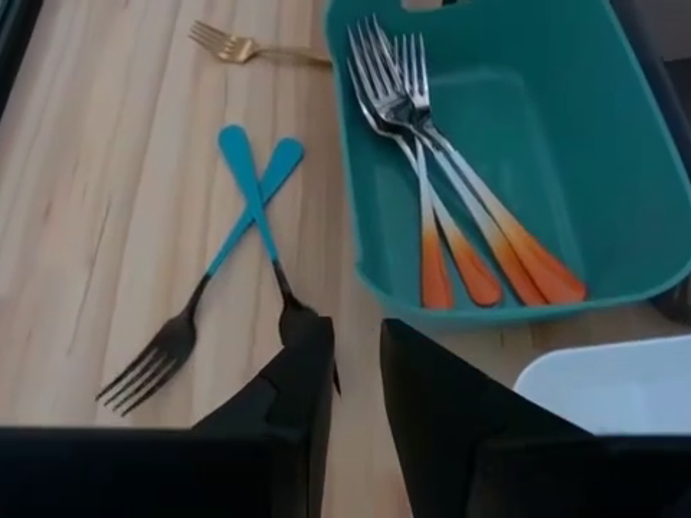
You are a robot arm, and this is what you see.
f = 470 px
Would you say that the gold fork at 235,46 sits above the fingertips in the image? Yes.
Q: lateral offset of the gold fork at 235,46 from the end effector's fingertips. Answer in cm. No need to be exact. Close to 8 cm to the left.
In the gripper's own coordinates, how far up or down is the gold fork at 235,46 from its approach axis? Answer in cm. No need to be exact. You'd move 9 cm up.
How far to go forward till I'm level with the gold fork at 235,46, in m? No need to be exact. 0.31 m ahead.
